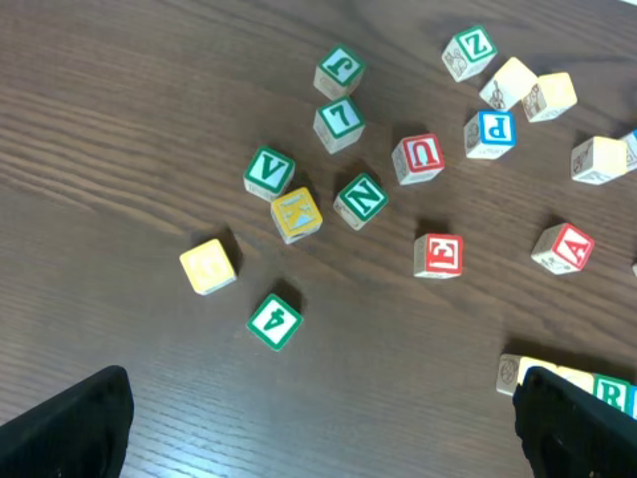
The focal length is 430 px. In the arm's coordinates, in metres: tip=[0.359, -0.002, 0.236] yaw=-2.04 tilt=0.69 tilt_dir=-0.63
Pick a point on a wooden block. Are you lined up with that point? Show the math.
Wooden block: at (340, 71)
Where the gripper would land if it went straight down: (277, 352)
Offset right in the picture ≈ 0.041 m
Offset up in the picture ≈ 0.222 m
Picture right, in the arm's axes = (cos(yaw), sin(yaw)) = (cos(-2.04), sin(-2.04)) = (-0.452, -0.892)
Picture up, in the arm's axes = (-sin(yaw), cos(yaw)) = (0.892, -0.452)
Move = offset right × picture right + offset up × picture up = 0.041 × (-0.452, -0.892) + 0.222 × (0.892, -0.452) = (0.179, -0.137) m
Goal = tip + move = (0.359, -0.002) + (0.179, -0.137) = (0.538, -0.139) m
Length of the move = √(0.179² + (-0.137)²) = 0.225 m
Lined up (within 0.02 m)? 0.225 ≥ 0.02, so no
